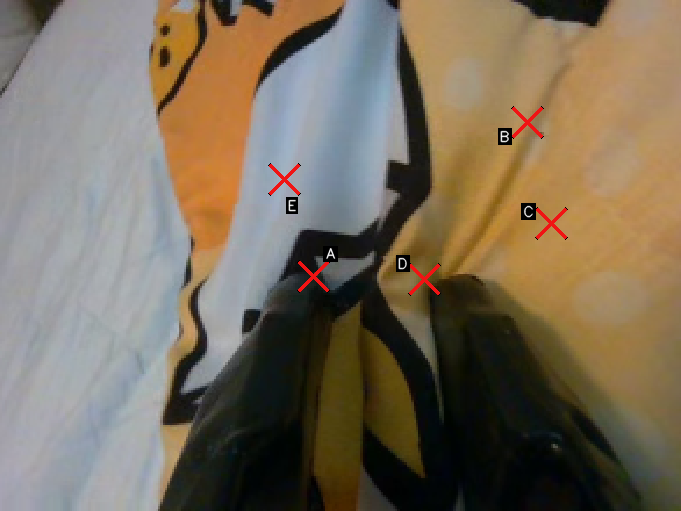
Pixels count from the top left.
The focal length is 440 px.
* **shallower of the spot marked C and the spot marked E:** the spot marked C
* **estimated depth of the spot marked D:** 9.9cm
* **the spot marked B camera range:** 9.6cm
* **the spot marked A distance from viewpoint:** 10.2cm
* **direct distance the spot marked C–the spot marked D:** 3.0cm
